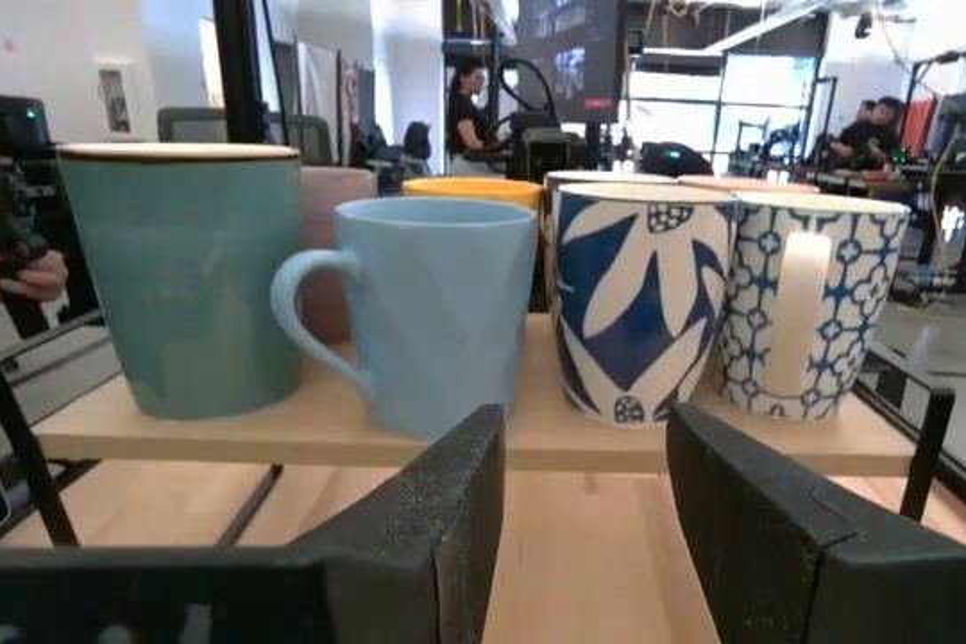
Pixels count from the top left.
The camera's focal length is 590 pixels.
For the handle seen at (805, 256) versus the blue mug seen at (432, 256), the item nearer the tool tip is the blue mug.
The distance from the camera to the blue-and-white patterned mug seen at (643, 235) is 24 cm.
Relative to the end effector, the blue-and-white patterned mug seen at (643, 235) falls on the right.
